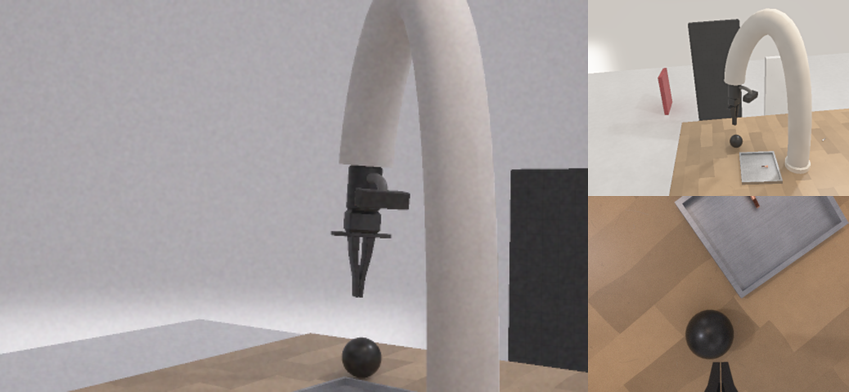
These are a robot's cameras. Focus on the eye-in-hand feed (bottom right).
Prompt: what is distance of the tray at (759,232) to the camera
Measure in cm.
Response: It's about 23.2cm away.

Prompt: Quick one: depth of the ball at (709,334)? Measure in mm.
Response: Roughly 189mm from the viewpoint.

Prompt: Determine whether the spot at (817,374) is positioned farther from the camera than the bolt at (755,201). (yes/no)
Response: yes

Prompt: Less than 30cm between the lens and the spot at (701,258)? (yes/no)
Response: yes

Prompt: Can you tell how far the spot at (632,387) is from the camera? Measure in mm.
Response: Roughly 250mm.

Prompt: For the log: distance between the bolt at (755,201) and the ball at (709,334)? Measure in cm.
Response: It's about 16.4cm.

